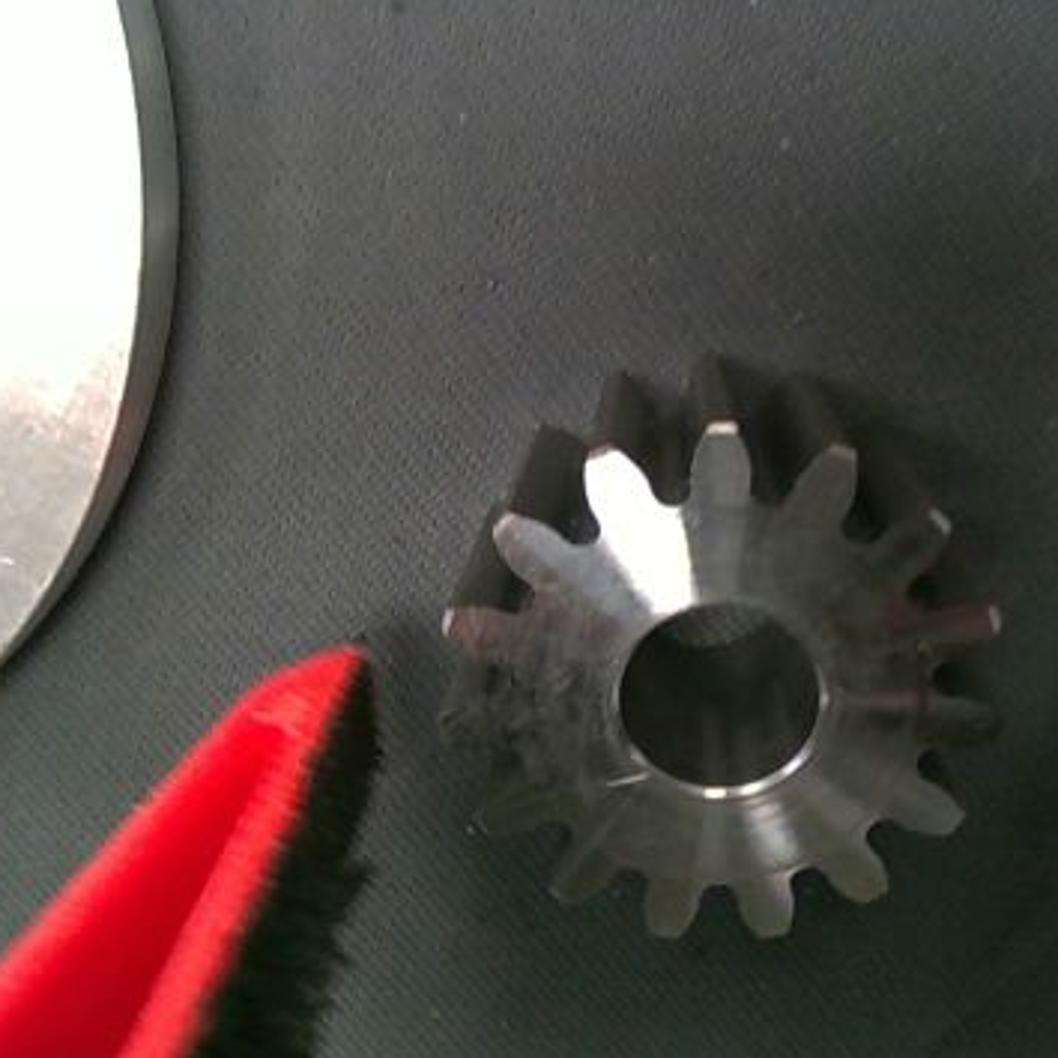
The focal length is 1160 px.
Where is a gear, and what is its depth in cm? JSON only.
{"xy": [694, 685], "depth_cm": 9.6}
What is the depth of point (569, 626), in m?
0.084
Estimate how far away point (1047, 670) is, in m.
0.110
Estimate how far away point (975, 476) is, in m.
0.105
